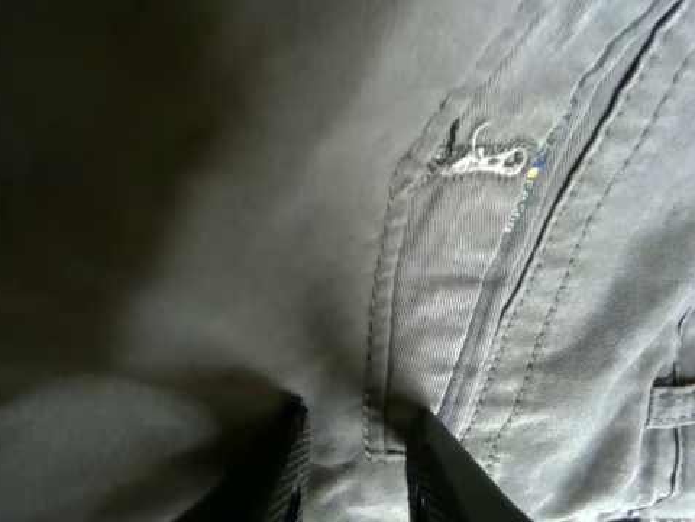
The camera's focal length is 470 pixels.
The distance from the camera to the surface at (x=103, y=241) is 7.4 cm.
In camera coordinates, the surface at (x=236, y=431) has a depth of 9.9 cm.
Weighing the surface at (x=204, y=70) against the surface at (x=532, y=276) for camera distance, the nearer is the surface at (x=204, y=70).
